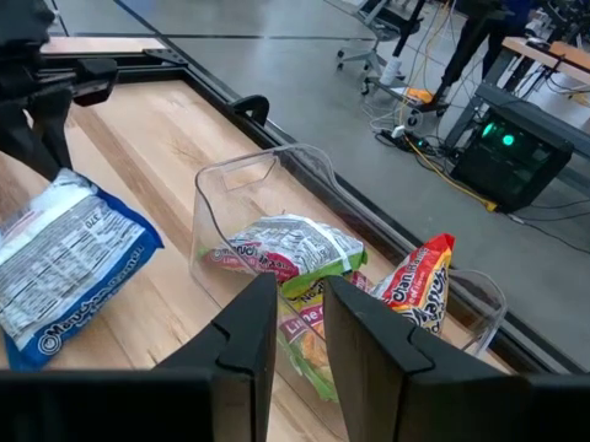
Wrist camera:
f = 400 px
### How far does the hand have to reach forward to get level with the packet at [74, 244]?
The axial distance from the jaws to the packet at [74, 244] is 15.9 centimeters.

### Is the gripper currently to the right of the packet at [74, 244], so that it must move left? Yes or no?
yes

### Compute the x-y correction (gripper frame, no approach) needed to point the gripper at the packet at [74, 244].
Aligning the claw with the packet at [74, 244] in the gripper's frame takes 14.3 centimeters to the left and 5.6 centimeters down.

